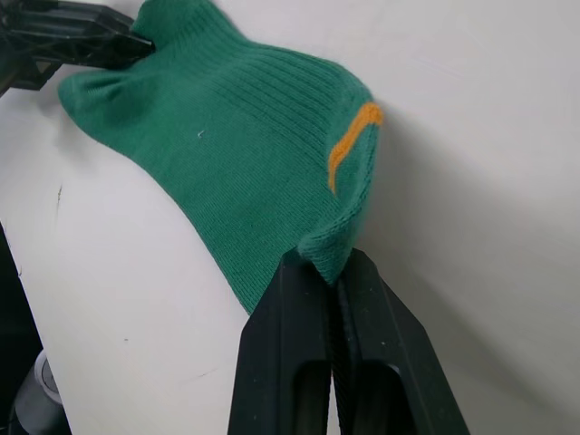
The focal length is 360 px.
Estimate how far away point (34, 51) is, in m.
0.197
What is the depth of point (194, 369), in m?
0.138
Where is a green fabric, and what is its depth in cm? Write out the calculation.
Location: (232, 120)
Endpoints: (175, 200), (327, 61)
Apparent size = sqrt((327 - 175)**2 + (200 - 61)**2) = 206 px
Real size ~ 8.1 cm
Depth = focal length * real size / apparent size = 360 * 8.1 / 206 = 14.2 cm
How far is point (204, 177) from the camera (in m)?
0.141
